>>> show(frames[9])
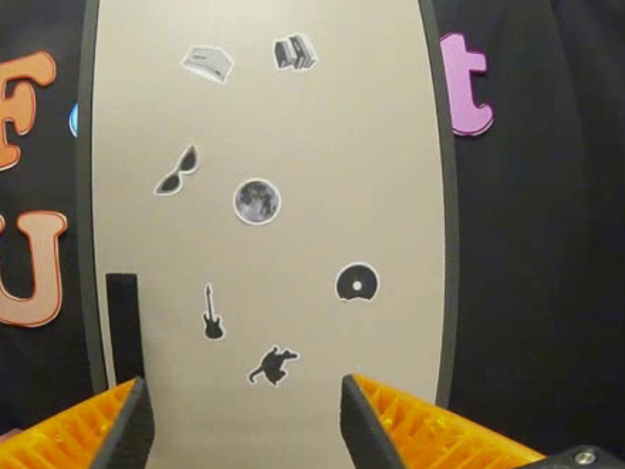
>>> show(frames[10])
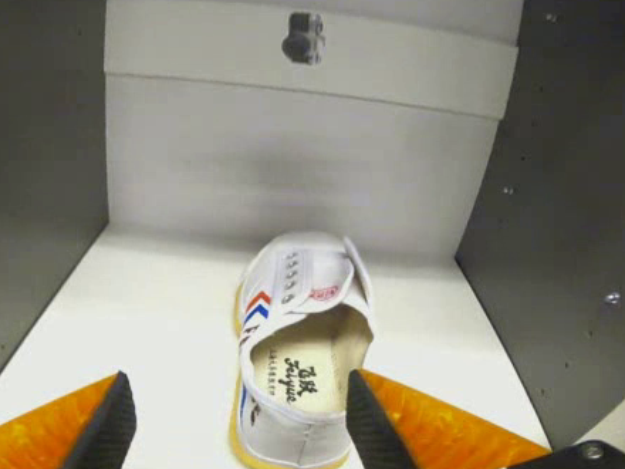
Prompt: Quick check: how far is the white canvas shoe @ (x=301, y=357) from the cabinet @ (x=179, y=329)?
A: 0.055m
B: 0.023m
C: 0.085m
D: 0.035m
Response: C

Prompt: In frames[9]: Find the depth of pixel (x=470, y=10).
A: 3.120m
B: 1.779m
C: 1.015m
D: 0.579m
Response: C

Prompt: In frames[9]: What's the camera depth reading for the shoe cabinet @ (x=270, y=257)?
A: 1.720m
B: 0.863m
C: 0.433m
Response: C

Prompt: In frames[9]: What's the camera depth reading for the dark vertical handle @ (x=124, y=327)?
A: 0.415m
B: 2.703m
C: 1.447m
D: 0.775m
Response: A

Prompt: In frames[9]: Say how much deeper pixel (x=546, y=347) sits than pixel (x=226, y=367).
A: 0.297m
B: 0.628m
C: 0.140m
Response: B

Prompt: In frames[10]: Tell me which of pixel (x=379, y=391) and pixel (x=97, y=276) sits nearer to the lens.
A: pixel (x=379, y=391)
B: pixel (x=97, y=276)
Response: A

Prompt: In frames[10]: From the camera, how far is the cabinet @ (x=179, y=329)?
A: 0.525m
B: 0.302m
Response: B

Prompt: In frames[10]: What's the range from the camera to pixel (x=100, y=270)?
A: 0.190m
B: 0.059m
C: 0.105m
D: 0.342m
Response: D

